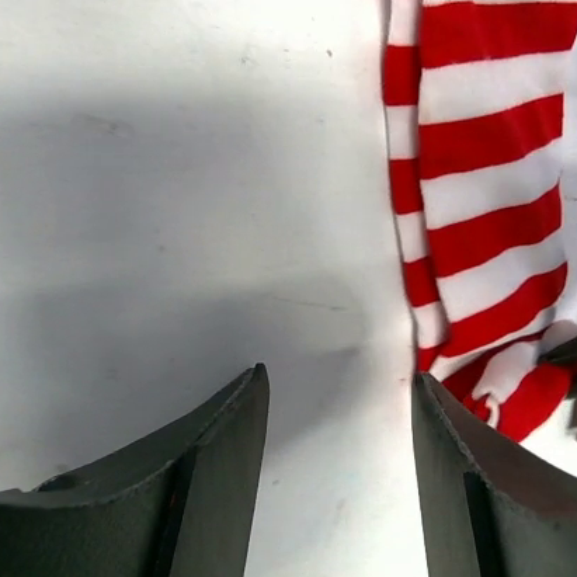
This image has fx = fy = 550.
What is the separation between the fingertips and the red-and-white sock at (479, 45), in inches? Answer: Approximately 4.1 in
